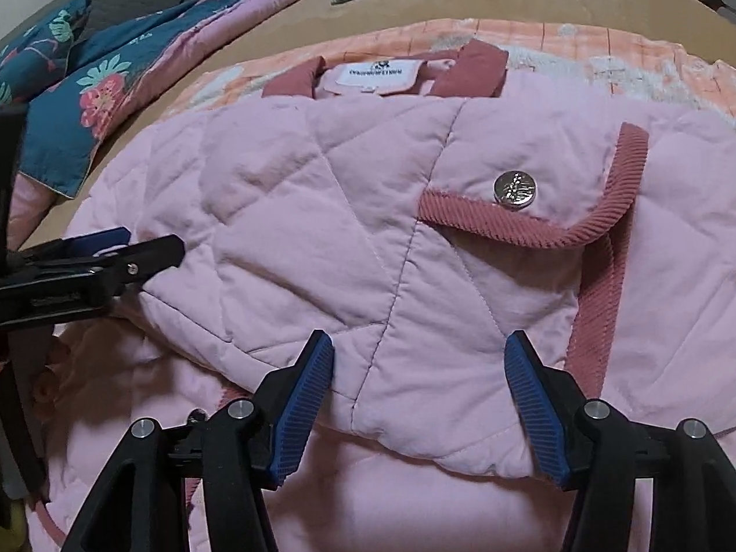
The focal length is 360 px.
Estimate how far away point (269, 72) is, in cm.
45.4
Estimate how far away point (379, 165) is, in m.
0.135
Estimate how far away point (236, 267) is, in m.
0.141
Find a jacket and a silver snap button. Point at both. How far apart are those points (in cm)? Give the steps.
Jacket: at (318, 194), depth ≈ 14.0 cm
Silver snap button: at (515, 188), depth ≈ 11.6 cm
Offset in the image plane ≈ 7.3 cm
Depth offset = 14.0 - 11.6 = 2.4 cm
Straight-line distance = √(offset in the image plane² + depth offset²) = √(7.3² + 2.4²) = 7.7 cm
